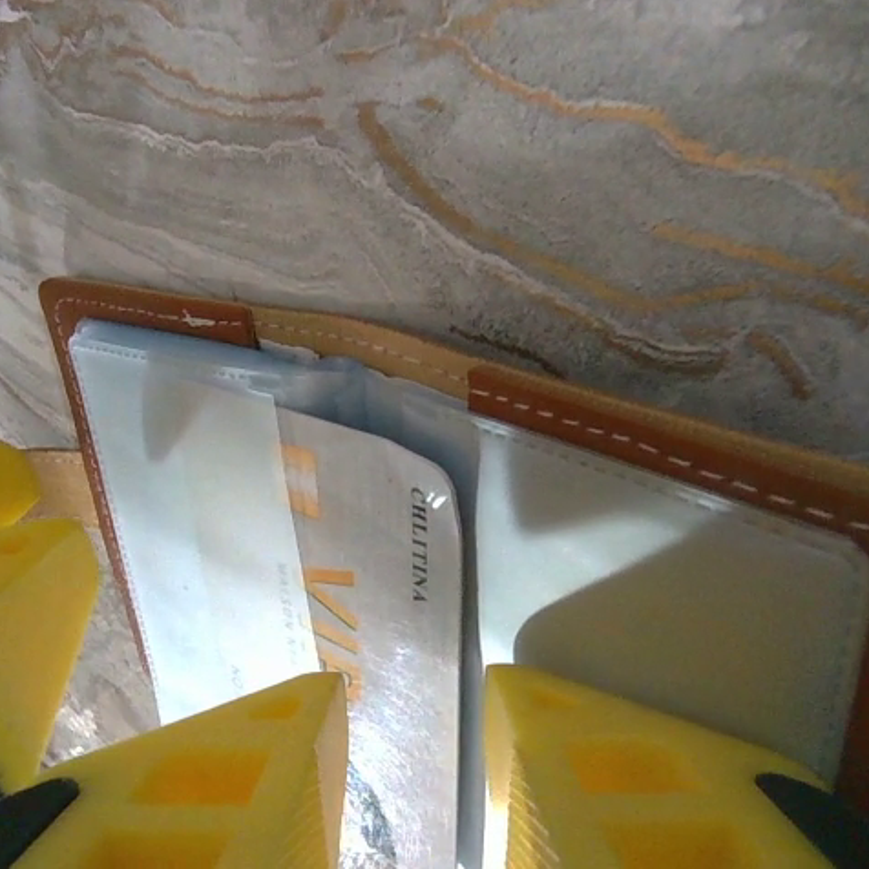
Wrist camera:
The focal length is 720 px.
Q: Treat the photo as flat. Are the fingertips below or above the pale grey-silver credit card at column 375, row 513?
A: below
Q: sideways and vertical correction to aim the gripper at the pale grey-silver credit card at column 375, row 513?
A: left 0.005 meters, then up 0.021 meters
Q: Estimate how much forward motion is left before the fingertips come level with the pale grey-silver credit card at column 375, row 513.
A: 0.013 meters
